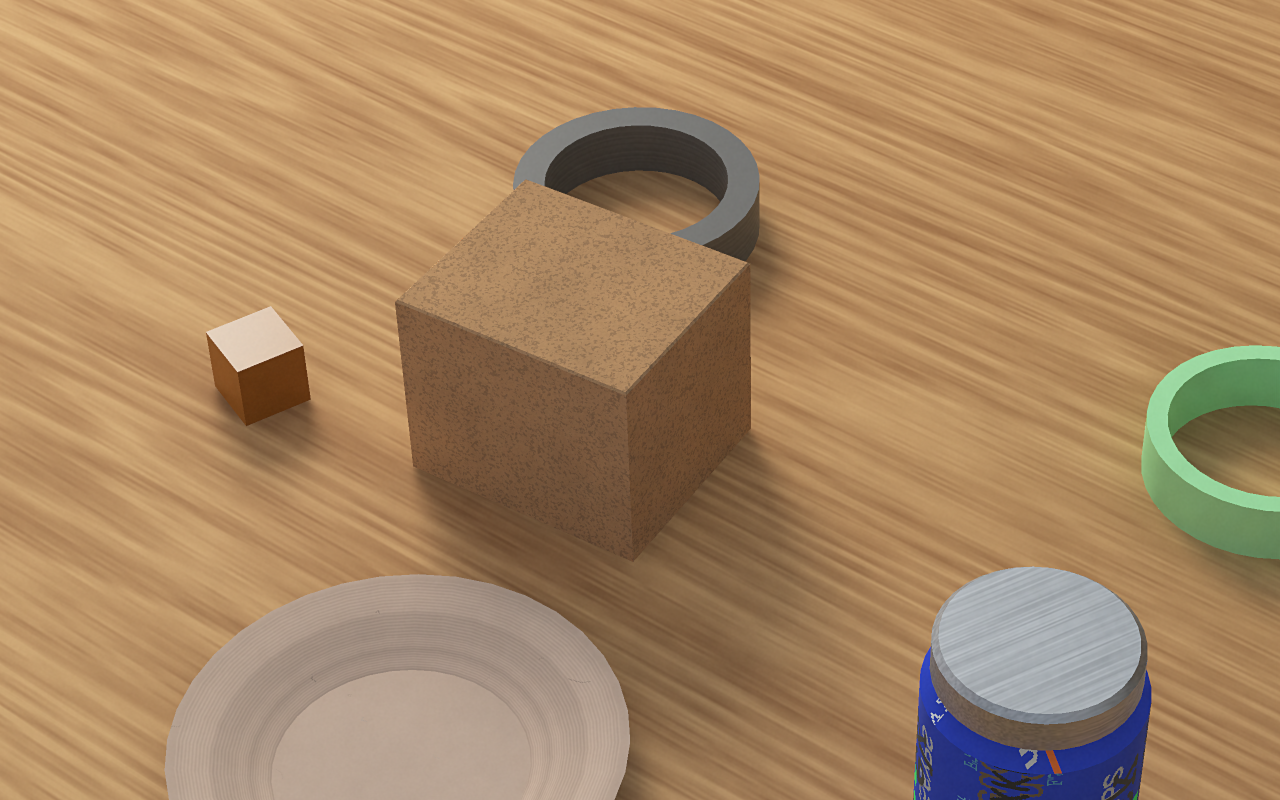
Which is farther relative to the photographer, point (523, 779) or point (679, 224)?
point (679, 224)

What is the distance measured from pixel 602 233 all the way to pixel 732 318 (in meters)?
0.059

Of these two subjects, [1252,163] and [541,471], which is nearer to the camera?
[541,471]

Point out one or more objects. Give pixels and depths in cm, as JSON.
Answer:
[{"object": "jar", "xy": [1033, 692], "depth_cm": 80.4}, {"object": "box", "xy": [577, 366], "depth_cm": 101.4}]

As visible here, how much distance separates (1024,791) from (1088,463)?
29.8 cm

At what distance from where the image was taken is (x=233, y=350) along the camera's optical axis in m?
1.111

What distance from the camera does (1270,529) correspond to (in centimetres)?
104.2

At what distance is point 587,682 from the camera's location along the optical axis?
99.6 centimetres

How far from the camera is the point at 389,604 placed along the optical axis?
102.7 centimetres

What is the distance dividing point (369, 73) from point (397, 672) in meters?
0.370

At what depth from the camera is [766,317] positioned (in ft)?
3.806

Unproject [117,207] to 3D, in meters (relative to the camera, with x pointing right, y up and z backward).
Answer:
(-0.222, 0.082, -1.226)

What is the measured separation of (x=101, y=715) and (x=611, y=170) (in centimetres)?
35.2

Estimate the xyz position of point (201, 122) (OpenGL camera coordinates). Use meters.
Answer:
(-0.193, 0.122, -1.269)

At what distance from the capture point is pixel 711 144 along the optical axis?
3.960ft

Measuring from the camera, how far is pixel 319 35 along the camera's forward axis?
1316 millimetres

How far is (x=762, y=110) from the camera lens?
1264 millimetres

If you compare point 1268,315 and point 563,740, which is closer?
point 563,740
